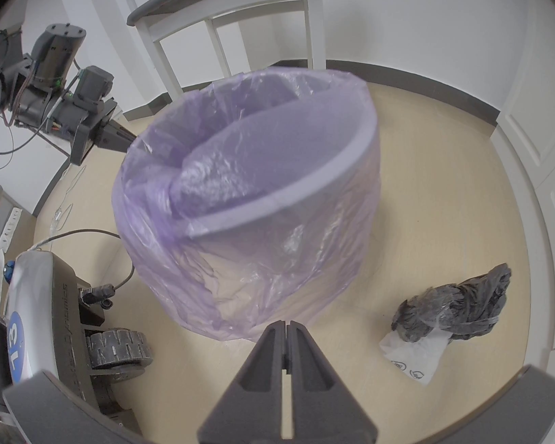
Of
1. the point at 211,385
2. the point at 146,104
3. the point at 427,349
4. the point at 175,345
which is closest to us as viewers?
the point at 427,349

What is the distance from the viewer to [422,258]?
0.26 metres

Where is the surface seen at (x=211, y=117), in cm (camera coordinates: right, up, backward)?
(-8.3, 13.2, -19.9)

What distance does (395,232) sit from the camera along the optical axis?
11.58 inches

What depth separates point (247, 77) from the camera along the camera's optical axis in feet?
0.59

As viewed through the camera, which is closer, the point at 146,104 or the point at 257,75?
the point at 257,75

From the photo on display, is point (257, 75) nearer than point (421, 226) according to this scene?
Yes

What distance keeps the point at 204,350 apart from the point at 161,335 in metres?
0.10

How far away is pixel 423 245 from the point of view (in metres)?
0.27

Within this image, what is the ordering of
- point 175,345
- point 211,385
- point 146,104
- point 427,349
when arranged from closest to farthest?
point 427,349, point 211,385, point 175,345, point 146,104

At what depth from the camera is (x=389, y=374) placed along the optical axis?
17.8 cm

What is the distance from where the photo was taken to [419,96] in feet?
1.89

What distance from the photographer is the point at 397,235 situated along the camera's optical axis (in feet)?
0.95

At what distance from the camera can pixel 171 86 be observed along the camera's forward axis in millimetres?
319

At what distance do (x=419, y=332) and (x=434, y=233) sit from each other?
227 mm

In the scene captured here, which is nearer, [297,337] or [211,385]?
[297,337]

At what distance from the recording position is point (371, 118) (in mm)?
97

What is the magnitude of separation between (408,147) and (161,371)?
2.604 feet

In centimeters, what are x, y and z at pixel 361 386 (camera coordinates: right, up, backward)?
(12.4, -24.2, -17.9)

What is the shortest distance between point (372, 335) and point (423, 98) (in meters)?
1.00

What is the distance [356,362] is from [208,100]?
0.41 meters

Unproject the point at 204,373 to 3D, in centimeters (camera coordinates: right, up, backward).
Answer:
(-12.6, -25.3, -22.3)

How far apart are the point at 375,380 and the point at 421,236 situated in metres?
0.27
